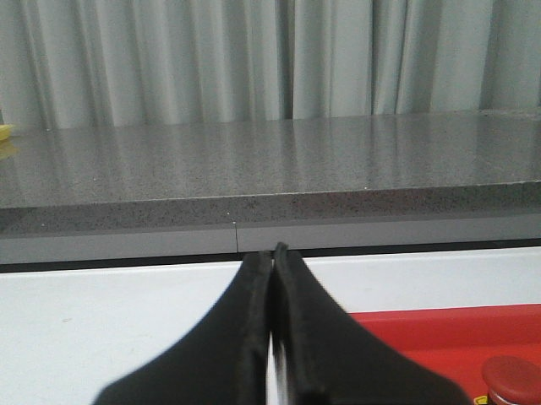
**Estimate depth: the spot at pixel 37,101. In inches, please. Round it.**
Close to 44 in.

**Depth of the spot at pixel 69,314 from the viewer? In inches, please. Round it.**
Close to 19 in.

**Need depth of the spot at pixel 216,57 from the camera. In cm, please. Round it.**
108 cm, roughly.

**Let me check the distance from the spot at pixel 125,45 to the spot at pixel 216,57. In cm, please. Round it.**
roughly 24 cm

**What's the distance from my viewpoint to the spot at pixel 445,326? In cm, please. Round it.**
The camera is 39 cm from the spot at pixel 445,326.

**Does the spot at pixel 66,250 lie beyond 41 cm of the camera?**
Yes.

